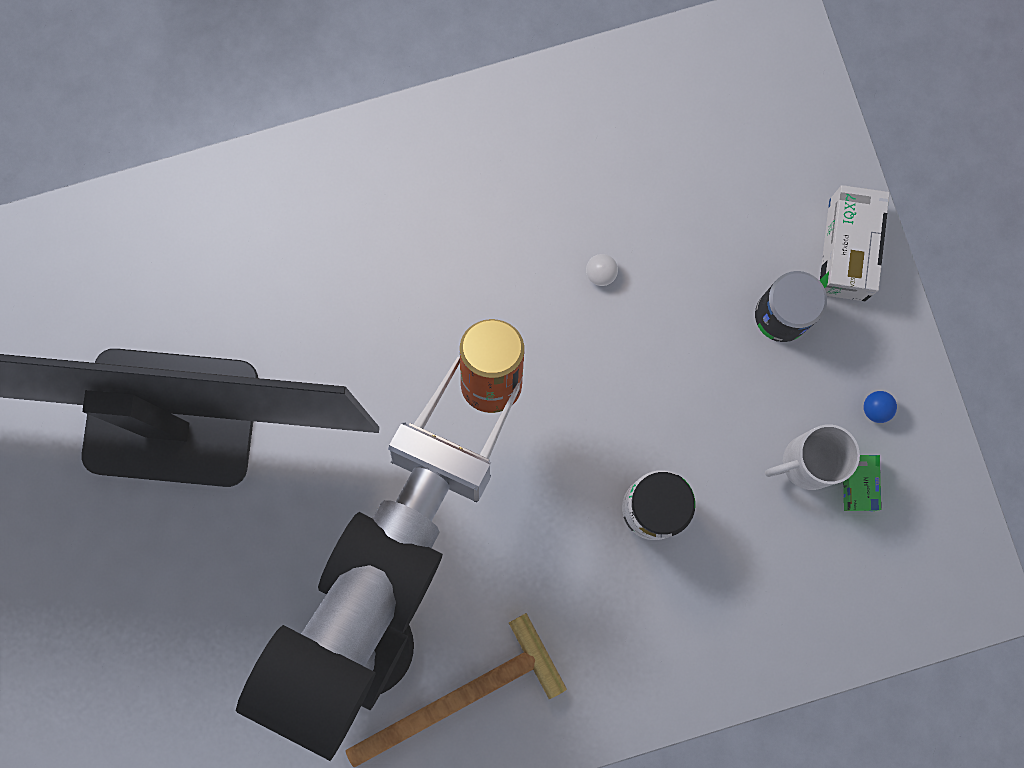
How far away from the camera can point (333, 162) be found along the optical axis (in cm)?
187.0

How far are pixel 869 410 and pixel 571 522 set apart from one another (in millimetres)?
417

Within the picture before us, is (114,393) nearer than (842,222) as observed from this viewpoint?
Yes

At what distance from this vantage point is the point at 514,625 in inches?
69.07

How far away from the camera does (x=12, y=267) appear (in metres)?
1.848

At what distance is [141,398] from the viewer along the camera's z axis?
1.585m

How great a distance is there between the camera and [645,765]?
251.2cm

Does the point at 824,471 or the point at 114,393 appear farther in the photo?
the point at 824,471

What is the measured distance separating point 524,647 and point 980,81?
5.313 ft

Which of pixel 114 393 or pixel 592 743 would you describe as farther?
pixel 592 743

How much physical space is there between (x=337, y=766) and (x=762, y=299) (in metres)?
0.819

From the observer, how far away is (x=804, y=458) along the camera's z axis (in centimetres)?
180.6

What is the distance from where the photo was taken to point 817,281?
173.3cm

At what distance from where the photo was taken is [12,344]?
1.833 m

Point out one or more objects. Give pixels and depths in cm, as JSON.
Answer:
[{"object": "mug", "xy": [820, 457], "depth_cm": 180.6}, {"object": "ball", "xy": [601, 269], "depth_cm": 180.4}]

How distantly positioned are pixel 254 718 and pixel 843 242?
3.174ft

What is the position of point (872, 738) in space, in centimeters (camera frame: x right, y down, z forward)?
(66.6, 65.5, 251.9)

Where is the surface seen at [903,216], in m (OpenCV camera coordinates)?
(0.765, -0.327, 2.664)
